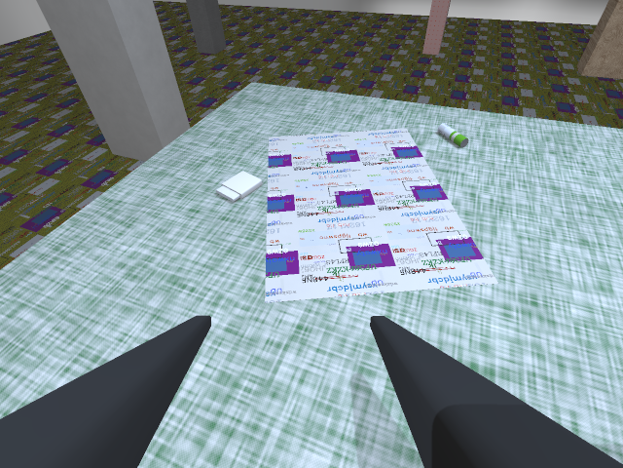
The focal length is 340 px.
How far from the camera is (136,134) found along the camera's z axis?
5.652 ft

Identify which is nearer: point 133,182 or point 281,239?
point 281,239

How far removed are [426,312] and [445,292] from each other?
30mm

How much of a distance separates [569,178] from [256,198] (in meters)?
0.382

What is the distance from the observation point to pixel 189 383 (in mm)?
248

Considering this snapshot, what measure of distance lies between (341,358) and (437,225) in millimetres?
183

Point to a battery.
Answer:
[453, 136]

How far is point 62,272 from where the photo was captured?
0.329 meters

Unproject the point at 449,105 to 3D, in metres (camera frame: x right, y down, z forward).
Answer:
(0.911, -0.847, 2.240)

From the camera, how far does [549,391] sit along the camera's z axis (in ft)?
0.778

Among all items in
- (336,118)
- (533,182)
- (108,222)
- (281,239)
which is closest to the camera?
(281,239)

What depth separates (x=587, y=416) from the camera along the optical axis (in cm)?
22.5

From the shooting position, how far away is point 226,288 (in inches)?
12.19

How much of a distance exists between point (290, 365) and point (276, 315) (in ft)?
0.149

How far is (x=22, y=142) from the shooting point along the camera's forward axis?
2042 millimetres

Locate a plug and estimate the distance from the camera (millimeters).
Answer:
[238, 186], 406 millimeters

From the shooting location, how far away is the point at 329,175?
43.2cm

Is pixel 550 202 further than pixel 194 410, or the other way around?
pixel 550 202

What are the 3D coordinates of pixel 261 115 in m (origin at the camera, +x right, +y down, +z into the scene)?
(-0.083, -0.197, 0.563)
